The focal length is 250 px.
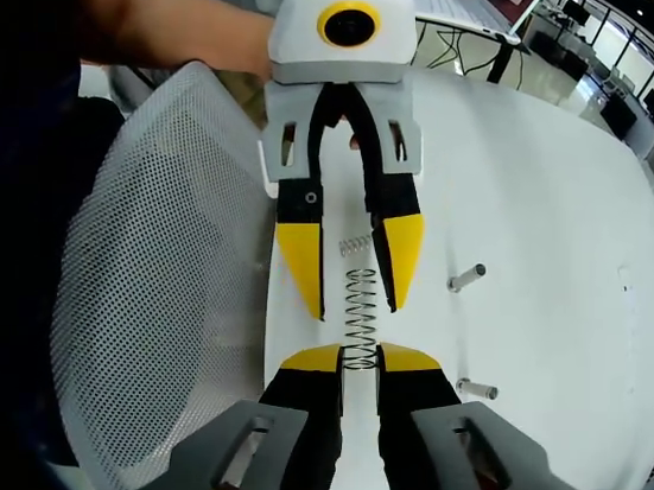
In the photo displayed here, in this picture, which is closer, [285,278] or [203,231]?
[203,231]

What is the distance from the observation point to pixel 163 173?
0.570ft

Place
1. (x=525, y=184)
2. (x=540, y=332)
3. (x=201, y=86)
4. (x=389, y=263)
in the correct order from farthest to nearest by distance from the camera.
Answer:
(x=525, y=184) → (x=540, y=332) → (x=201, y=86) → (x=389, y=263)

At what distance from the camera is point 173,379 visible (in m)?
0.17

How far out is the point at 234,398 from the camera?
209 millimetres

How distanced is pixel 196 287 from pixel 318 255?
154 millimetres

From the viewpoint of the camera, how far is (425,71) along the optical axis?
0.40 m

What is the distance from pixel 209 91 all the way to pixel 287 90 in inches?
5.20

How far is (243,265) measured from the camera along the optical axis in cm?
26.3

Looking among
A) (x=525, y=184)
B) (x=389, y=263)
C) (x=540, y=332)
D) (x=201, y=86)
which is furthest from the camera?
(x=525, y=184)

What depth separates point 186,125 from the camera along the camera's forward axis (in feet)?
0.60

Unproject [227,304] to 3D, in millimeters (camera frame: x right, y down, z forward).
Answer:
(-104, 61, 241)

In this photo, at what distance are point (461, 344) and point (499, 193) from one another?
208 millimetres

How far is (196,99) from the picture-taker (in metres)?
0.18

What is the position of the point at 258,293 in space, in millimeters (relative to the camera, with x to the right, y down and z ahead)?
(-77, 54, 270)

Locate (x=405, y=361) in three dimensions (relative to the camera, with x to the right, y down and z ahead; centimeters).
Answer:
(2.9, 4.6, 8.7)

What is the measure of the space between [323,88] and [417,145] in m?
0.06

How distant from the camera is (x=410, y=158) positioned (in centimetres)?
11.8

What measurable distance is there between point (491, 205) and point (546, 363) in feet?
0.72

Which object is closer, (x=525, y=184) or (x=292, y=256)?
(x=292, y=256)

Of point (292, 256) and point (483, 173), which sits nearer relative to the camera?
point (292, 256)

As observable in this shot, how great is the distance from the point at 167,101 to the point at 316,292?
0.658 feet

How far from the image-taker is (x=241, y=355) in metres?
0.24
